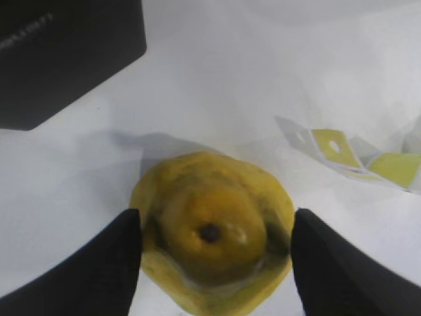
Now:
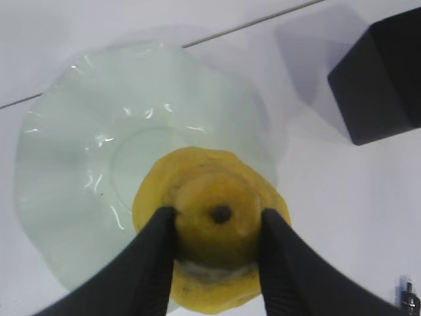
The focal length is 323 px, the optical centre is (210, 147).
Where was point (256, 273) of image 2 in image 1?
on the gripper
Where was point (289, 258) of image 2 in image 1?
on the gripper
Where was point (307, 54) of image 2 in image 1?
out of view
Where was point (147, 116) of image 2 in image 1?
out of view
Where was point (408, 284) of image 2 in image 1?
out of view
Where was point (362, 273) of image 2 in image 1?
out of view
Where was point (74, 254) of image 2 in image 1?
out of view
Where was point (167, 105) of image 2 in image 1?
out of view
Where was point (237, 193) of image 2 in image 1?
moved
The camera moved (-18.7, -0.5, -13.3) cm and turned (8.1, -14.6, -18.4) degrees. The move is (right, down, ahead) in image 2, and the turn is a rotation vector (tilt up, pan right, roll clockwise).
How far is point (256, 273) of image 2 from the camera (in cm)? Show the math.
Match in image 1: it moves with the camera, so can't triangulate
Depth ~ 11.5 cm
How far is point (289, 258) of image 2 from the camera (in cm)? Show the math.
Match in image 1: it moves with the camera, so can't triangulate
Depth ~ 8.5 cm
